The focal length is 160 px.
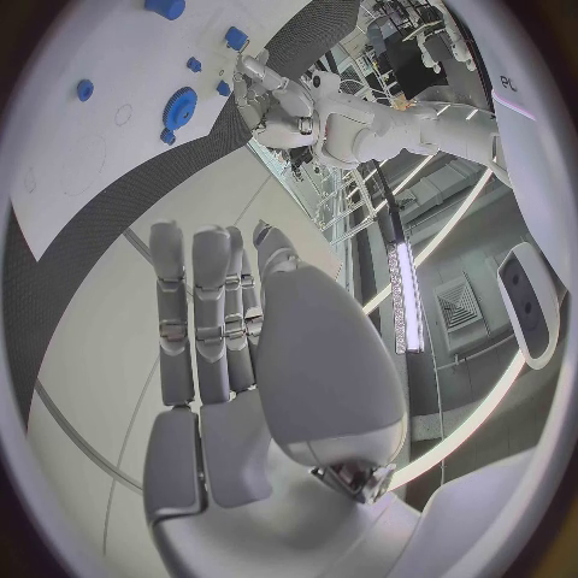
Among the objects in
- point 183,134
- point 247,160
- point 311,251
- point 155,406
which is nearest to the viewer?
point 183,134

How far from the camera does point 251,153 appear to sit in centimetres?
124.4

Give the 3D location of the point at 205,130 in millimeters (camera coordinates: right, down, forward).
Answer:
(-186, -301, 289)

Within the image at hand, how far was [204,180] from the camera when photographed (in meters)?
1.103

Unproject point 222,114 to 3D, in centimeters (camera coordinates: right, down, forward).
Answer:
(-15.1, -34.2, 29.3)

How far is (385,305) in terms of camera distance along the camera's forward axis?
8.052 feet

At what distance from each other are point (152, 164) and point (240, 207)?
3.891 ft

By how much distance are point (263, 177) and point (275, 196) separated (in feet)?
0.612

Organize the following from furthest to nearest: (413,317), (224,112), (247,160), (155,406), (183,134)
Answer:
(247,160)
(155,406)
(413,317)
(224,112)
(183,134)

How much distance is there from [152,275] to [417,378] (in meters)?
3.412

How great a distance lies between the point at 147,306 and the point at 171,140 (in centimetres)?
115.8

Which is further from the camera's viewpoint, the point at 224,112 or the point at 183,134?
the point at 224,112

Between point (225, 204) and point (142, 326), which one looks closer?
point (142, 326)

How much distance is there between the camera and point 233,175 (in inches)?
48.35

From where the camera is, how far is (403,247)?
1.872ft

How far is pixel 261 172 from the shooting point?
135.1 cm

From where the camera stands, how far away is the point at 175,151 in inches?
9.88

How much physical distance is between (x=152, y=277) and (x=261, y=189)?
1092mm

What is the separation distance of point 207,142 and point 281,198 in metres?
1.160

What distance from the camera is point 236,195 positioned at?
4.210 feet

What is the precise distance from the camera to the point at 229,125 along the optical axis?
1.232 ft

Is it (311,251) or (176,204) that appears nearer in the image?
(176,204)

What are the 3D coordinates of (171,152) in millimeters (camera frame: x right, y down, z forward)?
(-232, -227, 243)
